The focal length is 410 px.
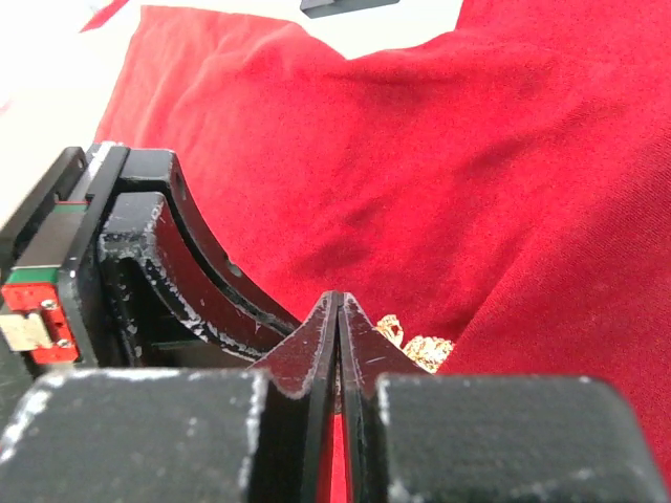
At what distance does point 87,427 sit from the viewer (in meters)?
0.032

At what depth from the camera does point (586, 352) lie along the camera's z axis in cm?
12.8

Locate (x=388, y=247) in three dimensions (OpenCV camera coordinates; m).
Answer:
(0.021, -0.003, 0.183)

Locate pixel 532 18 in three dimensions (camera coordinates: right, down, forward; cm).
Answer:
(7.7, -9.4, 16.2)

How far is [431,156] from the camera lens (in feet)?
0.583

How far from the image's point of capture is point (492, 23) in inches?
6.78

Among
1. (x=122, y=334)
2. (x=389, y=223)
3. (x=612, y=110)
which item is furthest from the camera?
(x=389, y=223)

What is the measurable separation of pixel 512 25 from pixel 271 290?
0.164 m

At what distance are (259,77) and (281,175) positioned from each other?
7.5cm

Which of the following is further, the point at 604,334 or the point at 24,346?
the point at 604,334

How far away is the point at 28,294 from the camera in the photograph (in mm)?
73

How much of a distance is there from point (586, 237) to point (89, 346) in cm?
14.3

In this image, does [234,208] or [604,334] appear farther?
[234,208]

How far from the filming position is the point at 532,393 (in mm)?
33

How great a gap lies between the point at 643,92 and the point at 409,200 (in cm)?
8.9

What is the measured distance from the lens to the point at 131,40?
0.405 meters

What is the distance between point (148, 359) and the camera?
0.106 metres

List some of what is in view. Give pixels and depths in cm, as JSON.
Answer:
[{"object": "cloth", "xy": [419, 136], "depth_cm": 18.4}, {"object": "brooch", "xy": [419, 344], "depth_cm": 16.3}]
